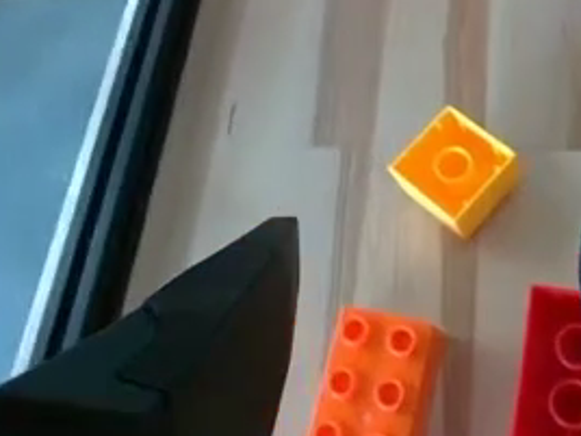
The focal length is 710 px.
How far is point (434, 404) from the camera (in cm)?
22.8
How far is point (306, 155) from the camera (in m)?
0.284
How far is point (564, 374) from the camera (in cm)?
20.3
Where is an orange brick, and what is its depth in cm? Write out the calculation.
Position in the image: (367, 413)
Endpoints: (315, 406), (418, 432)
Apparent span = √((418 − 315)² + (432 − 406)²) = 106 px
Actual span ≈ 3.3 cm
Depth = focal length × actual span / apparent span = 710 × 3.3 / 106 = 22.1 cm
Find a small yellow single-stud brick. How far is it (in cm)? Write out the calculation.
Position in the image: (452, 165)
Endpoints: (417, 137), (499, 204)
Apparent span = √((499 − 417)² + (204 − 137)²) = 106 px
Actual span ≈ 3.7 cm
Depth = focal length × actual span / apparent span = 710 × 3.7 / 106 = 24.8 cm
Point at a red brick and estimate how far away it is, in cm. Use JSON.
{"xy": [564, 413], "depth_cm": 19.9}
